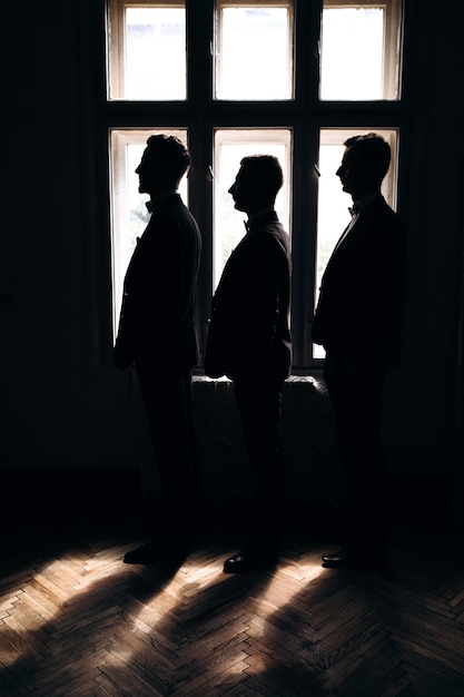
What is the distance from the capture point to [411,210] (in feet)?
9.87

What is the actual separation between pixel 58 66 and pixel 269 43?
109cm

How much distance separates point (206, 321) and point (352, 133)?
1.25m

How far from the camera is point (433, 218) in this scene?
3027 millimetres

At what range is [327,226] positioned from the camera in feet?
10.3

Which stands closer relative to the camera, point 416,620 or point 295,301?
point 416,620

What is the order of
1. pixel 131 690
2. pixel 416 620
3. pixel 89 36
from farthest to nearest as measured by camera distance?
1. pixel 89 36
2. pixel 416 620
3. pixel 131 690

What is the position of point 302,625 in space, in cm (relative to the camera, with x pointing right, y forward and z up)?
(25, 207, -97)

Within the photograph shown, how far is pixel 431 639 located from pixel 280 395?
3.77ft

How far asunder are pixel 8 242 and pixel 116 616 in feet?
6.55

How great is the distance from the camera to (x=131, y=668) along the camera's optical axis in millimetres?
1834

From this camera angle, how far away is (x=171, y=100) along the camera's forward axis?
3018mm

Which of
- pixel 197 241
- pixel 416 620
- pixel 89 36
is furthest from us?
pixel 89 36

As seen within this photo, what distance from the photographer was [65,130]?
3.04 m

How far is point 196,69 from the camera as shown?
3.00m

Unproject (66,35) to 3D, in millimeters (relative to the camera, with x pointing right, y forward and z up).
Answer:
(-836, 2975, 1579)

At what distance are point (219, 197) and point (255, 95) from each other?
554 millimetres

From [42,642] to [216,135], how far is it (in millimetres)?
2442

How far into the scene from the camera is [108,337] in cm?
323

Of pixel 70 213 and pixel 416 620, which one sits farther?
pixel 70 213

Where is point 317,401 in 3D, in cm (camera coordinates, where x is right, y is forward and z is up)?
(43, 294, -26)

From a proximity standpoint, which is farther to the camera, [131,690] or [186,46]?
[186,46]

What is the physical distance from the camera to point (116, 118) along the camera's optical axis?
304 cm
